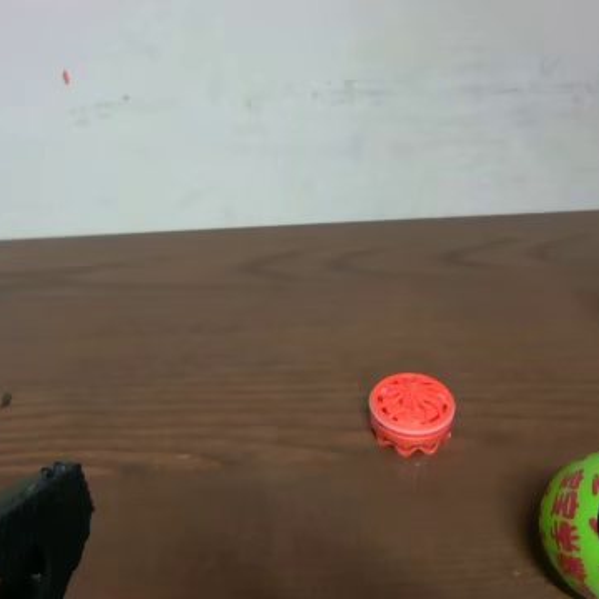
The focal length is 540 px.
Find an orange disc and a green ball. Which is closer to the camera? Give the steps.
Orange disc: pixel (410, 400), depth ≈ 33.2 cm
Green ball: pixel (573, 496), depth ≈ 23.2 cm
Comparison: 23.2 < 33.2
Answer: green ball
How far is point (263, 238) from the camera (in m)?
0.589
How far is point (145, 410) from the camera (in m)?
0.364
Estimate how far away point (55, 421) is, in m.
0.355
